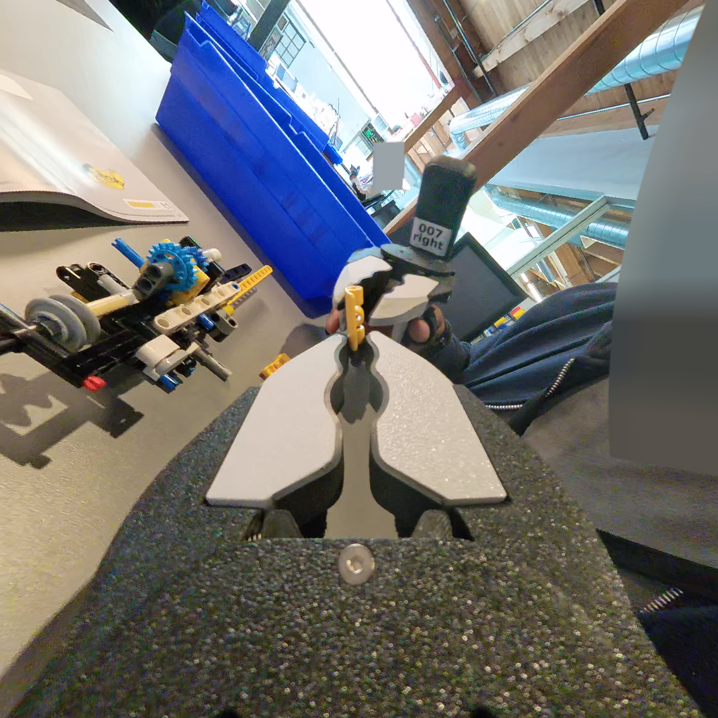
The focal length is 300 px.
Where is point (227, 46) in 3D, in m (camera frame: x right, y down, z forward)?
(-0.253, -0.603, 0.582)

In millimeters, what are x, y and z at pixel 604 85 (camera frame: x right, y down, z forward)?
(1727, -1927, 2119)

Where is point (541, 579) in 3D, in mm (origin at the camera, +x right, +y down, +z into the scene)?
(29, 35, 49)

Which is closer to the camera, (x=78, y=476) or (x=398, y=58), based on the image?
(x=78, y=476)

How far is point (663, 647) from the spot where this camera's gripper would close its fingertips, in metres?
0.239

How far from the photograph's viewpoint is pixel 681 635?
6.43 inches

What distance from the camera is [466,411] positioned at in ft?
0.281

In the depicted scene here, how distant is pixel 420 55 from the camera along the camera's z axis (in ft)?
15.599

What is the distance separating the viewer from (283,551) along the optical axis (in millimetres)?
51

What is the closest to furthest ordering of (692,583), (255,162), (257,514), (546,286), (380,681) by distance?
(380,681) < (257,514) < (692,583) < (255,162) < (546,286)

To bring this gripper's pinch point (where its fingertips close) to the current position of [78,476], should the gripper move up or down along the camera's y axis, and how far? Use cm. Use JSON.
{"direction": "down", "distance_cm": 5.2}

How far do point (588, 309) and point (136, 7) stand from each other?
227.7cm

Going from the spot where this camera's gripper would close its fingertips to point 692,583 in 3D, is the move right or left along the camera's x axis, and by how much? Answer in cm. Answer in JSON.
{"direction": "right", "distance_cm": 19.5}

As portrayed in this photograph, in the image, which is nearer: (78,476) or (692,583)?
(78,476)

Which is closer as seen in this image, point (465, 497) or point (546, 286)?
point (465, 497)

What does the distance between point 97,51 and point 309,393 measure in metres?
0.510

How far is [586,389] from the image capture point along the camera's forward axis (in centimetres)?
28.9

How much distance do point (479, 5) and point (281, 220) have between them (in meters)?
5.898

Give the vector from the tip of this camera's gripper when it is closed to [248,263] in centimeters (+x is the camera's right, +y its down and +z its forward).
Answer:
(-11.1, -8.7, 16.2)

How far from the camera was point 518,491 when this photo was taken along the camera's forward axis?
0.213ft

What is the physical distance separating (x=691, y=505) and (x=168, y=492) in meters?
0.294

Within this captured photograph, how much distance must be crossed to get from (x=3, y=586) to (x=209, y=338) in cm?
14.1

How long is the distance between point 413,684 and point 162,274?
5.73 inches

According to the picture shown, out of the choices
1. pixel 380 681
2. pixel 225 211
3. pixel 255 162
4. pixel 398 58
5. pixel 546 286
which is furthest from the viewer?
pixel 398 58

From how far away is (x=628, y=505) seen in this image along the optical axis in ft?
0.706

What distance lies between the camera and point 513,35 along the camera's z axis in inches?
139.80

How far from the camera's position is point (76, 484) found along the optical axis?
0.108 metres
